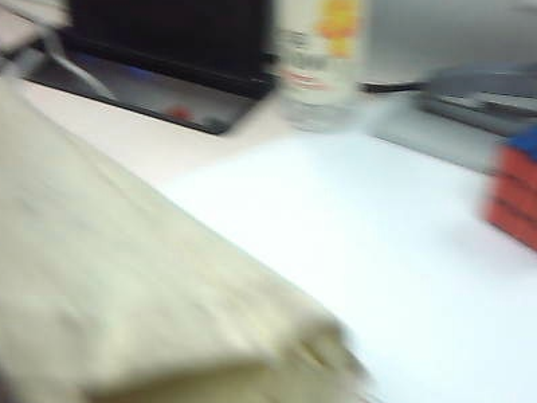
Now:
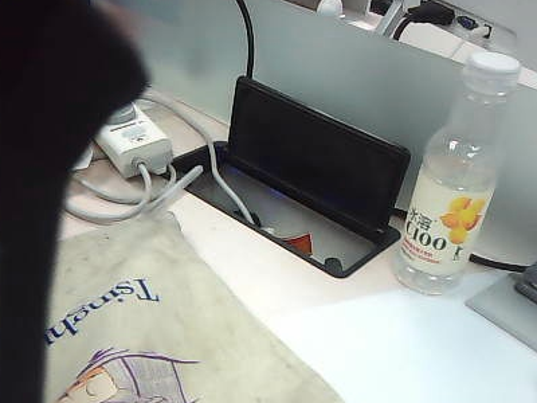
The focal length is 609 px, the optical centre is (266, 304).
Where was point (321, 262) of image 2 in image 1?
[198, 123]
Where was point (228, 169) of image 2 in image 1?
[79, 56]
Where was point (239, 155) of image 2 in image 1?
[85, 35]
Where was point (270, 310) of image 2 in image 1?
[147, 182]
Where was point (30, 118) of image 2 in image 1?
moved
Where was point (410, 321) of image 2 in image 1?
[310, 162]
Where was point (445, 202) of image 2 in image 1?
[314, 5]
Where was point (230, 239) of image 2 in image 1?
[88, 121]
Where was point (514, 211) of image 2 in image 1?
[401, 22]
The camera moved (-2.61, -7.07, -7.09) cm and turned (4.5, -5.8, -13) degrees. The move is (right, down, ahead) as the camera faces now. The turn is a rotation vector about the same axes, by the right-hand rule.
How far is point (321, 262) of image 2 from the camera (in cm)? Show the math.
Match in image 1: (198, 123)
Lens distortion: small
With the camera's turn undone = (198, 123) rotated by (-4.5, 5.8, 13) degrees = (296, 171)
Disparity in y = 171 - 262 = -91 px
Pixels from centre = 171 - 304 = -133 px
Depth = (focal length * move down - pixels from centre * move ahead) / disparity = (609 * (-7.07) - (-133) * (-7.09)) / (-91) = (-4305.63 - 942.97) / (-91) = -5248.6 / (-91) = 57.7 cm
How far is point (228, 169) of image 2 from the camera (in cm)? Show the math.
Match in image 1: (79, 56)
Lens distortion: small
With the camera's turn undone = (79, 56) rotated by (-4.5, 5.8, 13) degrees = (200, 87)
Disparity in y = 87 - 169 = -82 px
Pixels from centre = 87 - 304 = -217 px
Depth = (focal length * move down - pixels from centre * move ahead) / disparity = (609 * (-7.07) - (-217) * (-7.09)) / (-82) = (-4305.63 - 1538.53) / (-82) = -5844.16 / (-82) = 71.3 cm
